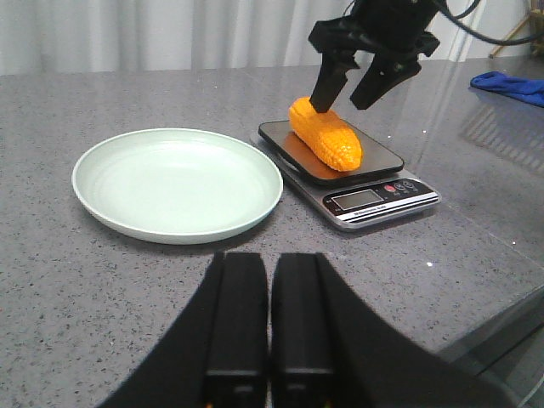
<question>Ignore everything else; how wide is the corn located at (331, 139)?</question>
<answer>45 millimeters</answer>
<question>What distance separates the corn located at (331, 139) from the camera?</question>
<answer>432 millimeters</answer>
